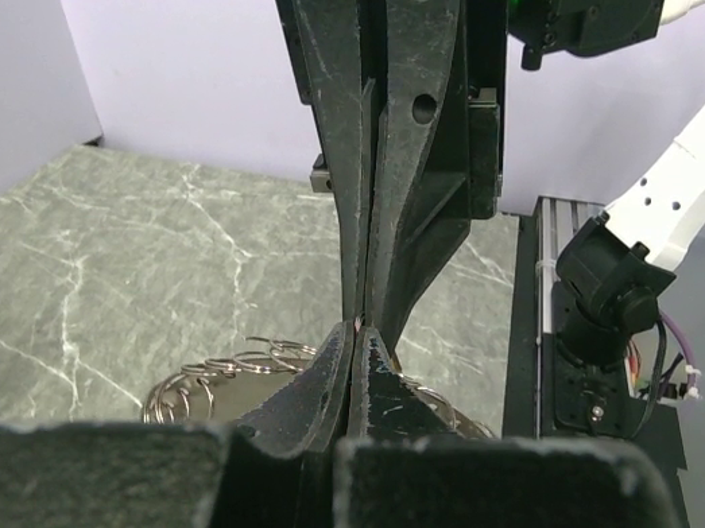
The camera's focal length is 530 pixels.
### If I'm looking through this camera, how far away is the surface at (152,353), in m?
0.535 metres.

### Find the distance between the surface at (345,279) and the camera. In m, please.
0.160 metres.

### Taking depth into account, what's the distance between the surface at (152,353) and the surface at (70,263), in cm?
19.3 centimetres.

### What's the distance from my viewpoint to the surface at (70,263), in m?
0.640 metres.

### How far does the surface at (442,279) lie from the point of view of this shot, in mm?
623 millimetres.

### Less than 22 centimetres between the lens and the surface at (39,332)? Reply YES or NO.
NO.

